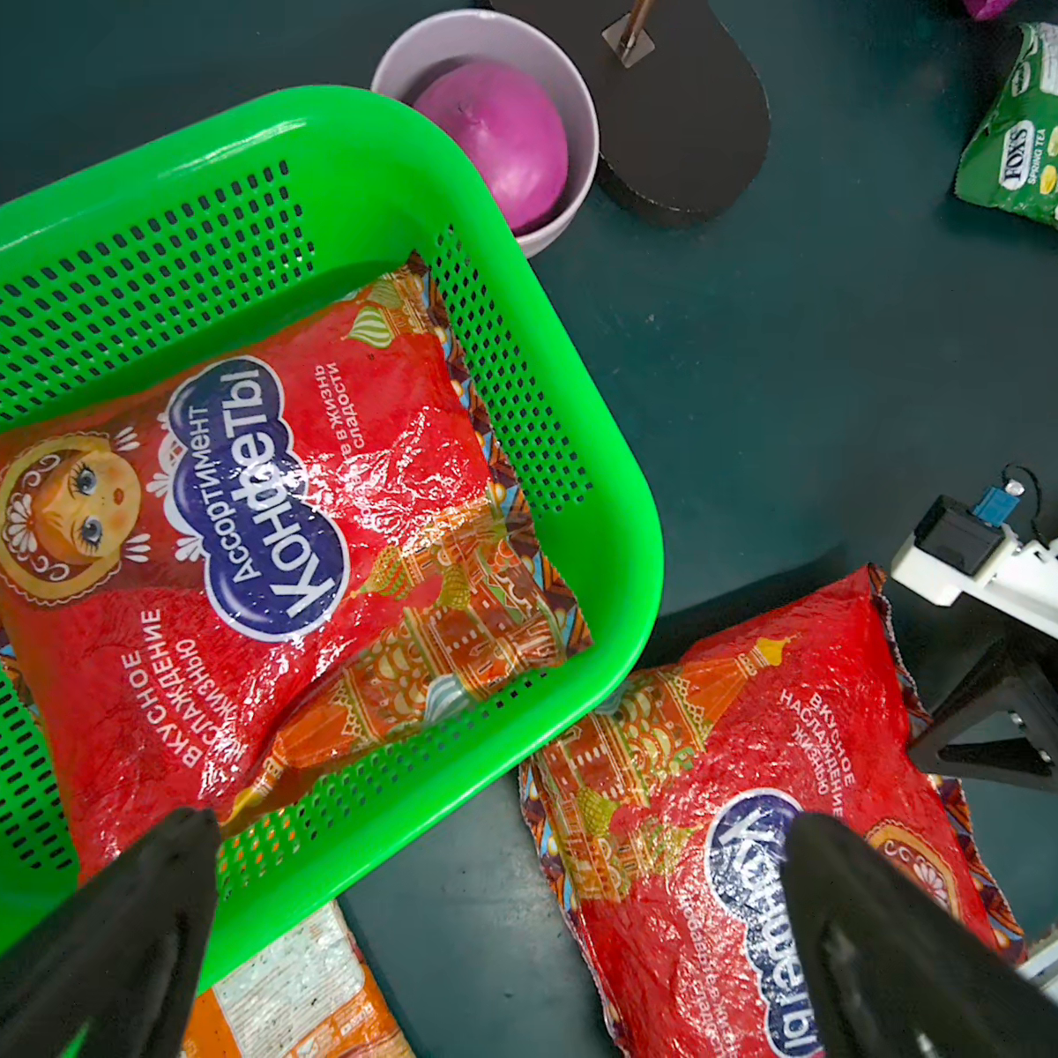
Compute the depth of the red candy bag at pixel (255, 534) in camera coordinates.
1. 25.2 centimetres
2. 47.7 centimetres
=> 1
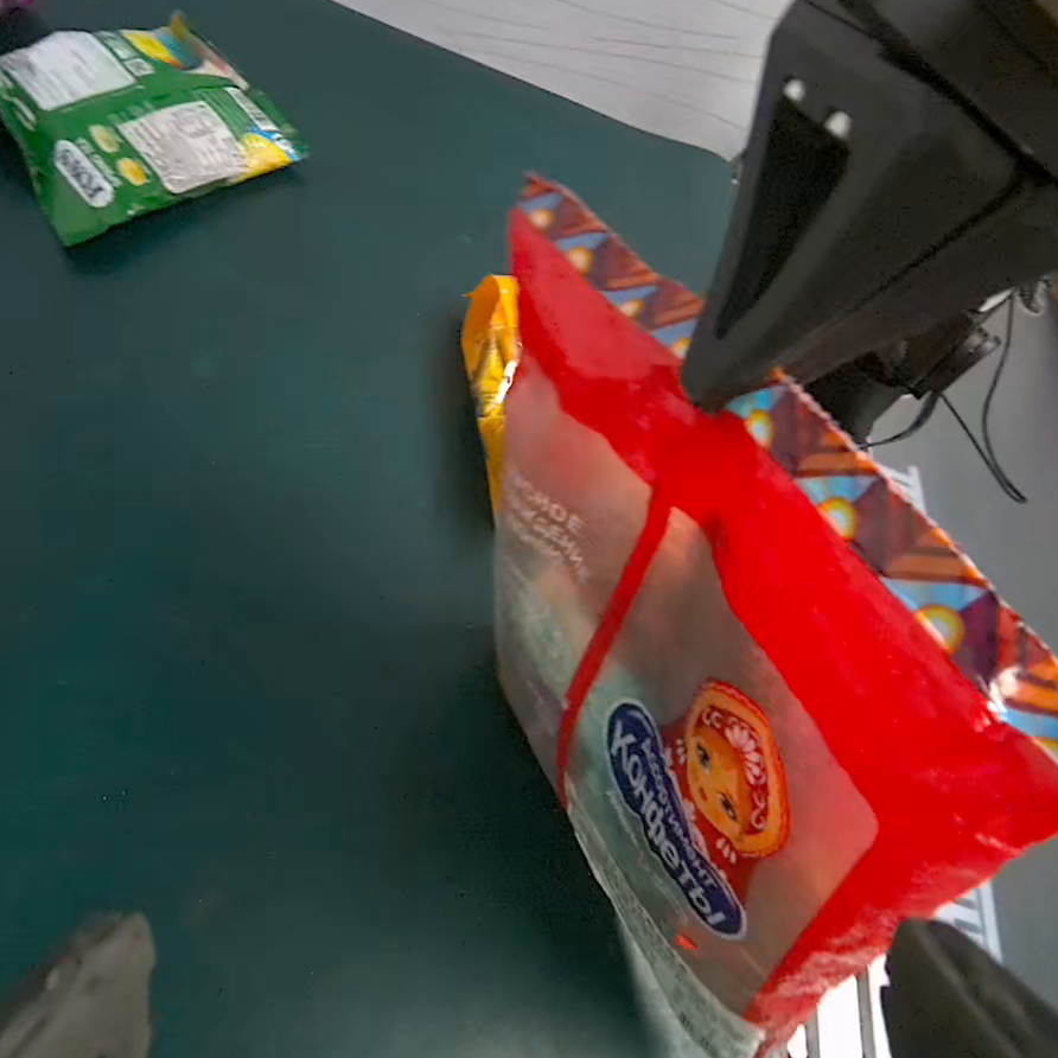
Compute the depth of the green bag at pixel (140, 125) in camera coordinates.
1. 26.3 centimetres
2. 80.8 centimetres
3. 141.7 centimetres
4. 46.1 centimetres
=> 4
